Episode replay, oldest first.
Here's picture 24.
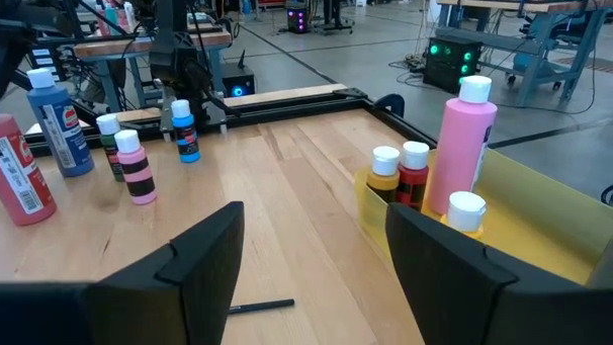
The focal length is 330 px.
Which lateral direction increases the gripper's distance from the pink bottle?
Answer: left
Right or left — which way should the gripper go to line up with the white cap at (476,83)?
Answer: right
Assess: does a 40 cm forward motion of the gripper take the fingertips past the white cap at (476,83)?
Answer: yep
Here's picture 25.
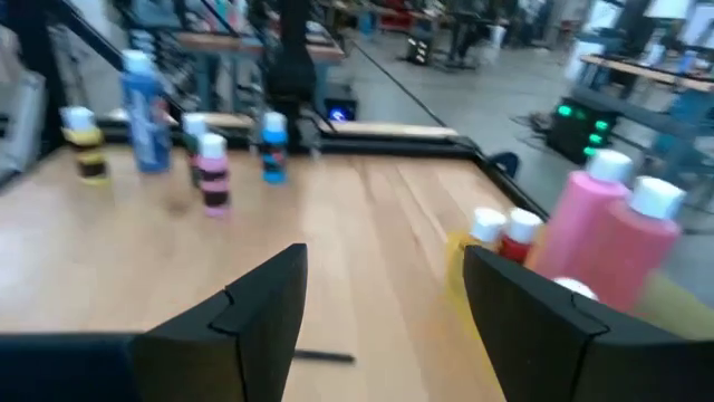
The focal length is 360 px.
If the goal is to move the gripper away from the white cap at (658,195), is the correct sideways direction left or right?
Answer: left
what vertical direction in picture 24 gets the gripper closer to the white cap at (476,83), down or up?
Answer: up
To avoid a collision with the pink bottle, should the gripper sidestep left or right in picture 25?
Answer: left
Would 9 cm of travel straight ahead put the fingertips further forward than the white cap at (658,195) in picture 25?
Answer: nope
